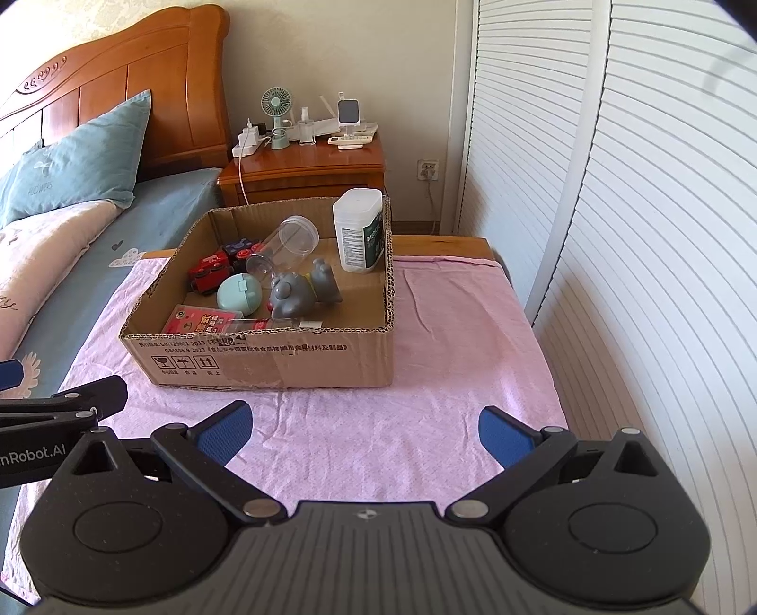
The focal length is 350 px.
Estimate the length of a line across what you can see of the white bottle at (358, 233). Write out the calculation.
Physical size ≈ 9.9 cm
Opposite edges: (357, 188), (360, 272)
Apparent size = √((360 - 357)² + (272 - 188)²) = 84 px
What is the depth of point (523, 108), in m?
0.671
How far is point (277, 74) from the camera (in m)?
0.969
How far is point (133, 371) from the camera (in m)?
0.332
